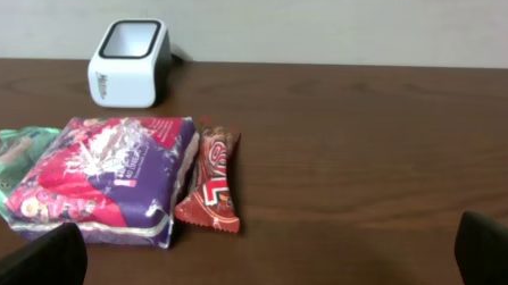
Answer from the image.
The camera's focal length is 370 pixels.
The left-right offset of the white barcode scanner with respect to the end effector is 167 mm left.
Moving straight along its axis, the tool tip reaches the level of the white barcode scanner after 374 mm.
